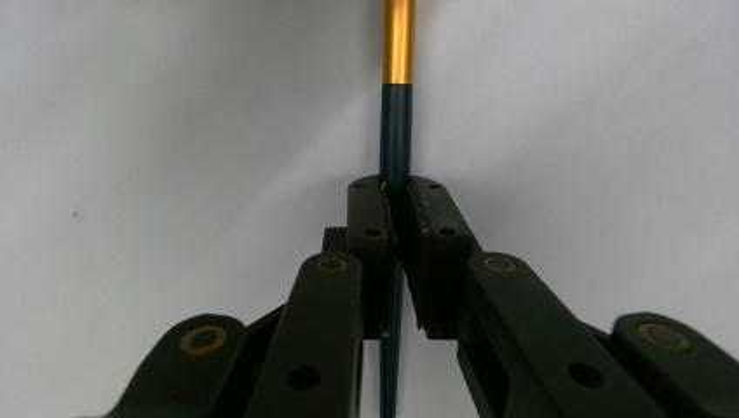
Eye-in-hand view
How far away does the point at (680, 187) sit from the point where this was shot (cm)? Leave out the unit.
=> 10.3
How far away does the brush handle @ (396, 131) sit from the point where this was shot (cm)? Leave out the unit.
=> 9.3
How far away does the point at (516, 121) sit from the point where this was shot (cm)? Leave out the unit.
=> 9.9
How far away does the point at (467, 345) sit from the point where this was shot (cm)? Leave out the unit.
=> 7.5
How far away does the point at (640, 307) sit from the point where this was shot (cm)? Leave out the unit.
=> 11.3
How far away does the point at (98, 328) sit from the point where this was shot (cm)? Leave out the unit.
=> 12.0
